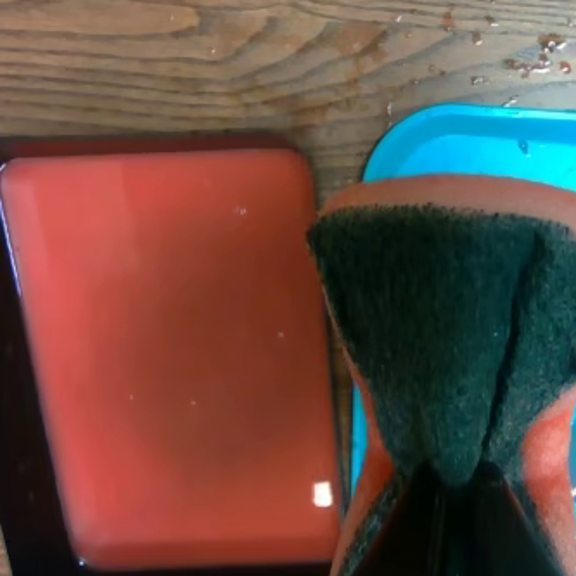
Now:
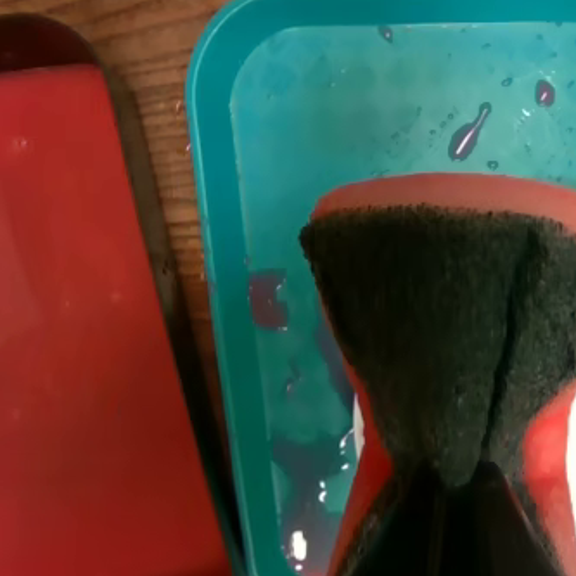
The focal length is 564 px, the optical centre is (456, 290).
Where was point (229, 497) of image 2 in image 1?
[343, 487]
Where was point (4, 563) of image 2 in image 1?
[172, 507]
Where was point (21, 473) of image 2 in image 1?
[193, 444]
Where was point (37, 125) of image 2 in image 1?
[243, 189]
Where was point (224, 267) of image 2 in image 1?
hidden
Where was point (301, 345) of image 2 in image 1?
hidden
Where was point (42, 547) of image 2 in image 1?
[200, 501]
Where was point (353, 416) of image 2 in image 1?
hidden
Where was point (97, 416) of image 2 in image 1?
[254, 411]
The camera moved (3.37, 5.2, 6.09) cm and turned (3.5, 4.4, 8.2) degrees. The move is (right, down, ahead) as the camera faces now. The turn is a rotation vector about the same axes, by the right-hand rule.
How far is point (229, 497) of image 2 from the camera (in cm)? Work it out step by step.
In image 1: (343, 487)
Lens distortion: small
With the camera's turn undone = (343, 487) rotated by (-3.5, -4.4, -8.2) degrees = (327, 548)
Shift in x = 327 - 229 = 98 px
Pixels from centre = 327 - 456 = -129 px
Depth = (focal length × move right - pixels from centre × move ahead) / shift = (564 × 3.37 - (-129) × 6.09) / 98 = (1900.68 - (-785.61)) / 98 = 2686.29 / 98 = 27.4 cm
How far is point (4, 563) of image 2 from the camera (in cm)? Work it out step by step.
In image 1: (172, 507)
Lens distortion: too large to triangulate
Depth ≈ 26.2 cm
